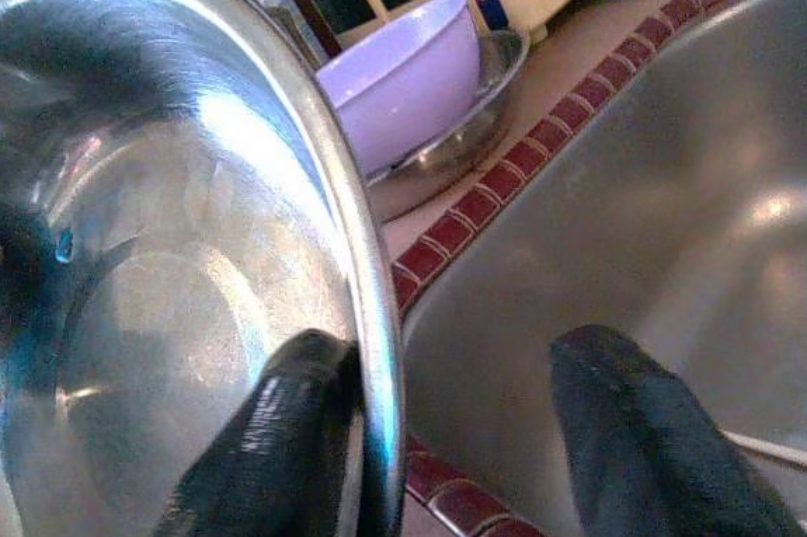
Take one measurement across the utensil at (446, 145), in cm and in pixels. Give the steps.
Real size ≈ 11.7 cm
Endpoints: (389, 219), (528, 41)
Size in the image = √((528 − 389)² + (219 − 41)²) = 226 px
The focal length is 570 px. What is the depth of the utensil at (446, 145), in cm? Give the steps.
Depth = focal length × real size / size in the image = 570 × 11.7 / 226 = 29.5 cm
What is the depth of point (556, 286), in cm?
29.4
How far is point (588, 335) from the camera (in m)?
0.093
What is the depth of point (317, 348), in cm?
8.7
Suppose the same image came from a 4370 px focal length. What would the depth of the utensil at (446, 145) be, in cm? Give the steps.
Depth = focal length × real size / size in the image = 4370 × 11.7 / 226 = 226.2 cm
